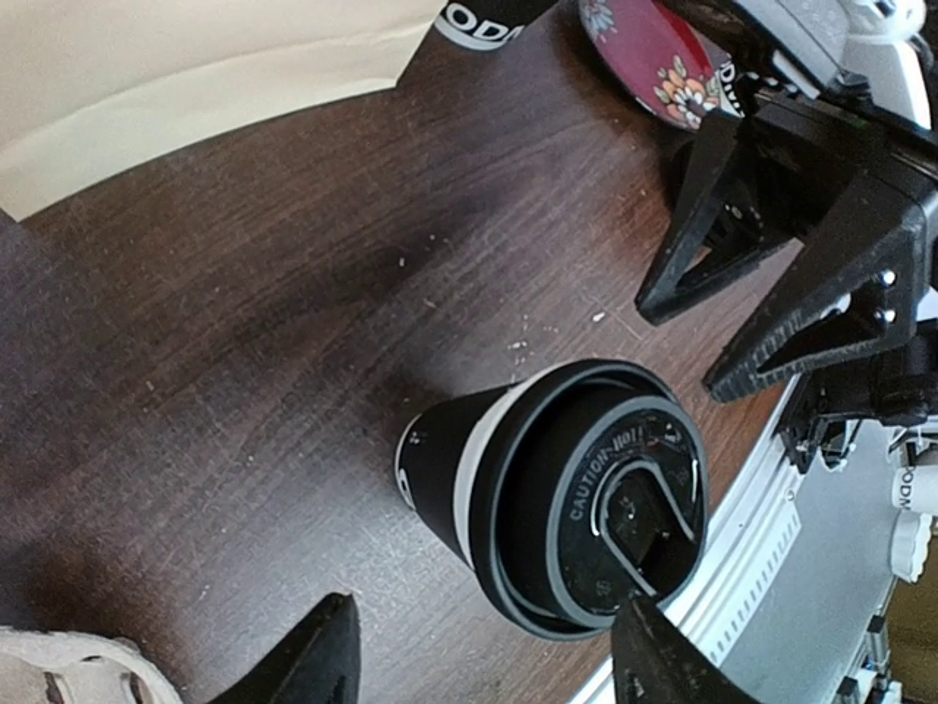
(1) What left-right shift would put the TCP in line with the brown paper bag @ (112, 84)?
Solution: 13.2 cm to the left
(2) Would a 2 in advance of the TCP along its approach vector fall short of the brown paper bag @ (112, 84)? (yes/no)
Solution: yes
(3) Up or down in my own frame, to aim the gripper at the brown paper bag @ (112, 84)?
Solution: up
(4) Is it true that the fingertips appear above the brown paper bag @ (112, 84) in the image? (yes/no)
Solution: no
